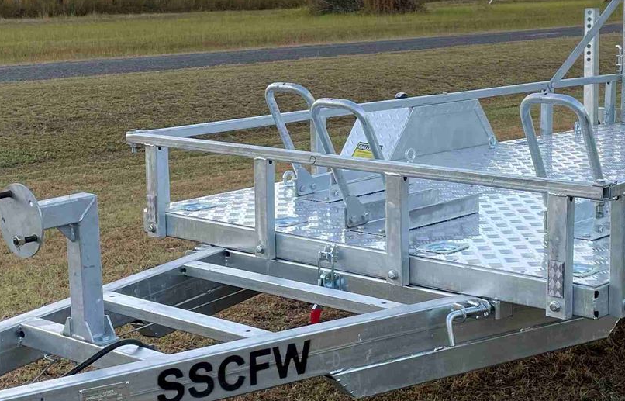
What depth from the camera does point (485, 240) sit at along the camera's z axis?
13.6 ft

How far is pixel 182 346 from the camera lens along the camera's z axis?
559cm

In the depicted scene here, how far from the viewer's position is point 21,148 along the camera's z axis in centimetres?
1270

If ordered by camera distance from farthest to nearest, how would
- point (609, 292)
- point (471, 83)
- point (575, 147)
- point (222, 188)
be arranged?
point (471, 83) → point (222, 188) → point (575, 147) → point (609, 292)

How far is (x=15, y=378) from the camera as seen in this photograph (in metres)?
5.13

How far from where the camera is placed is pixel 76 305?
3698 millimetres

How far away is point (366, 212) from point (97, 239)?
119 cm

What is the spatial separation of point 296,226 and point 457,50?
19.6 m

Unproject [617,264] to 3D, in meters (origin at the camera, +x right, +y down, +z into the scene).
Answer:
(0.91, 0.19, 3.29)

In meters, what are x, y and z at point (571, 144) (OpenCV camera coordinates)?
(1.48, -0.32, 6.23)

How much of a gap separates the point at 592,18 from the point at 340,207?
2.79 meters

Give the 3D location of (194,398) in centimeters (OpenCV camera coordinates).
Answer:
(-33, 55, 313)

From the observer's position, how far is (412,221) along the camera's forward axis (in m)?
4.25

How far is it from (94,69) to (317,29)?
14343 millimetres

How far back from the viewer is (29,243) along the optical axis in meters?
3.43

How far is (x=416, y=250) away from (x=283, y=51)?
2058cm

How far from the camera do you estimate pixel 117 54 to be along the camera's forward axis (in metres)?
23.9

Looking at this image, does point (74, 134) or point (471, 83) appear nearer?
point (74, 134)

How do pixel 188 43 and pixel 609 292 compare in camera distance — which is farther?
pixel 188 43

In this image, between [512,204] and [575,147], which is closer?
[512,204]

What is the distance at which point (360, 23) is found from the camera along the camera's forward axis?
36.6 metres

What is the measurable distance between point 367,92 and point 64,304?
1353cm

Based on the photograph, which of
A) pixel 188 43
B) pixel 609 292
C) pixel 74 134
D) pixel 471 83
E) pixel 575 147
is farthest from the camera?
pixel 188 43
